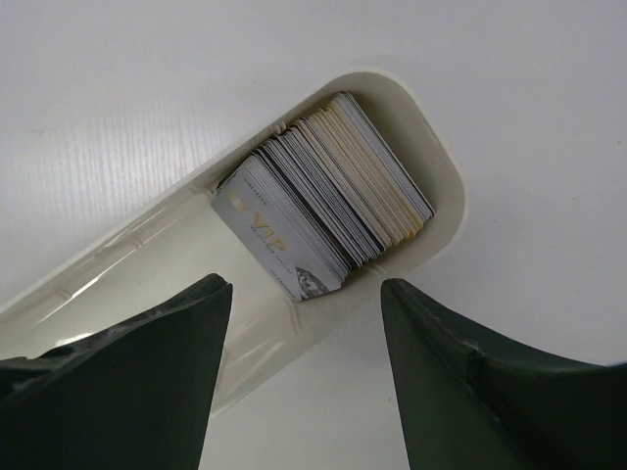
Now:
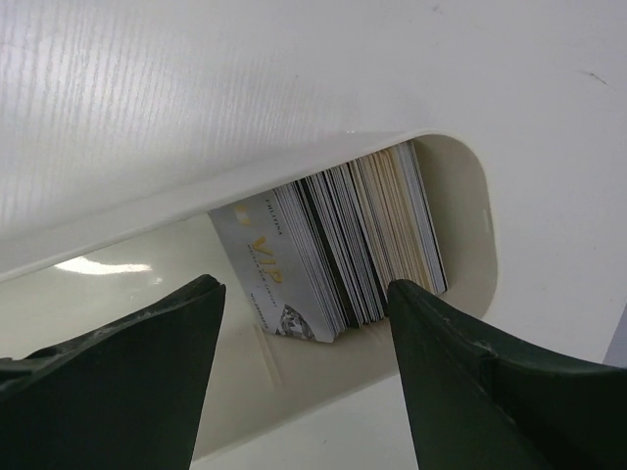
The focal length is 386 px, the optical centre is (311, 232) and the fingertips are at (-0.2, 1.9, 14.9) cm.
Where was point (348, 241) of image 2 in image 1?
[323, 194]
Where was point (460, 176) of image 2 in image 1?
[401, 109]
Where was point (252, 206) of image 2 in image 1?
[238, 189]
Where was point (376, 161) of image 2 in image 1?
[323, 119]
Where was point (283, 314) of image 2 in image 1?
[298, 278]
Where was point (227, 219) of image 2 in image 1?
[228, 209]
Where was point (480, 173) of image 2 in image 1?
[410, 97]
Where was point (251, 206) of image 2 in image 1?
[238, 190]
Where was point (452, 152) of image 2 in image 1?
[380, 88]
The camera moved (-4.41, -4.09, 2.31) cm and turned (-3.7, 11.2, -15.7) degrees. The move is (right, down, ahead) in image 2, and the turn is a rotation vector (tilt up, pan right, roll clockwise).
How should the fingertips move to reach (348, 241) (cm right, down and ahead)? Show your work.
In image 1: (323, 194)
Lens distortion: small
Without the rotation = (323, 194) rotated by (3.7, -11.2, 15.7) degrees = (261, 163)
Parallax in x = 261 - 348 = -87 px
Pixels from centre = 261 - 311 = -50 px
Depth = (focal length * move right - pixels from centre * move ahead) / parallax = (386 * (-4.41) - (-50) * 2.31) / (-87) = (-1702.26 - (-115.5)) / (-87) = -1586.76 / (-87) = 18.2 cm
Right of the camera = (x - centre x) * depth / focal length = (348 - 311) * 18.2 / 386 = 1.7 cm
Down from the camera = (y - centre y) * depth / focal length = (241 - 232) * 18.2 / 386 = 0.4 cm
Offset = (right, down, depth) - fingertips = (1.7, 0.4, 18.2) - (-0.2, 1.9, 14.9) = (1.9, -1.5, 3.3) cm
Between the fingers? no
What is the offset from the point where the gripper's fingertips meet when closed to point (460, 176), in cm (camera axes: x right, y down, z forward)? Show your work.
In image 1: (401, 109)
Lens distortion: small
Without the rotation = (401, 109) rotated by (3.7, -11.2, 15.7) degrees = (358, 105)
Parallax in x = 358 - 460 = -102 px
Pixels from centre = 358 - 311 = 47 px
Depth = (focal length * move right - pixels from centre * move ahead) / parallax = (386 * (-4.41) - 47 * 2.31) / (-102) = (-1702.26 - 108.57) / (-102) = -1810.83 / (-102) = 17.8 cm
Right of the camera = (x - centre x) * depth / focal length = (460 - 311) * 17.8 / 386 = 6.9 cm
Down from the camera = (y - centre y) * depth / focal length = (176 - 232) * 17.8 / 386 = -2.6 cm
Offset = (right, down, depth) - fingertips = (6.9, -2.6, 17.8) - (-0.2, 1.9, 14.9) = (7.1, -4.5, 2.9) cm
Between the fingers? no
